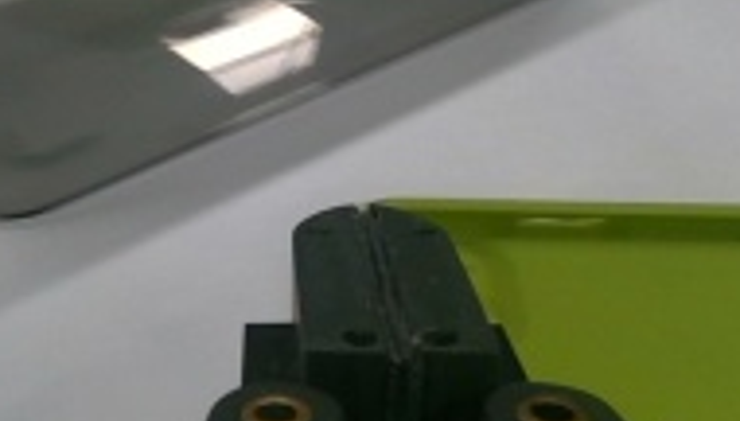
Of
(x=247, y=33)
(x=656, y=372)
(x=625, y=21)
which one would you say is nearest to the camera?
(x=656, y=372)

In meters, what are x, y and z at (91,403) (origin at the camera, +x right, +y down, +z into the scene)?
(-0.058, 0.040, 0.168)

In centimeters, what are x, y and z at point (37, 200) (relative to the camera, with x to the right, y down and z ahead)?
(-8.2, -0.2, 20.0)

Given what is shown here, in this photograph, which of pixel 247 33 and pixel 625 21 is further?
pixel 625 21

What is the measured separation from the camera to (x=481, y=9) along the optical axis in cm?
27.4

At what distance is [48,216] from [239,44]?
6.4 cm

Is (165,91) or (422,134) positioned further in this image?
(422,134)

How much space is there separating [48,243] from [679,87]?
188mm

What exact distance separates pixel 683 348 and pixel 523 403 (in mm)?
128

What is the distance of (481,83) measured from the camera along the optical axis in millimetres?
258

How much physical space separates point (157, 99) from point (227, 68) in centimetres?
2.0

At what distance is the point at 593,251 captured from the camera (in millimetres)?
210

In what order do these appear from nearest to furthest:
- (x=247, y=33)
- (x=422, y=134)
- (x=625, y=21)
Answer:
(x=247, y=33) < (x=422, y=134) < (x=625, y=21)

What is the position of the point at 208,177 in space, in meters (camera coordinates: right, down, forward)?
(-0.043, -0.009, 0.219)

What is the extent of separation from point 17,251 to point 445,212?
104mm

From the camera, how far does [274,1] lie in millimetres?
211

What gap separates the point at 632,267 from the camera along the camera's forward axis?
0.680 ft

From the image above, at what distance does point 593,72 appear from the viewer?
0.267m

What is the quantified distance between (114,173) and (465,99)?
10.4cm

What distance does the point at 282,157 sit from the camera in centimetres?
22.7

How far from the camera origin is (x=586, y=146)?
24.1cm

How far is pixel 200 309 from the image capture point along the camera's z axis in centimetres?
18.9

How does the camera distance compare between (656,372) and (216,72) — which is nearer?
(656,372)
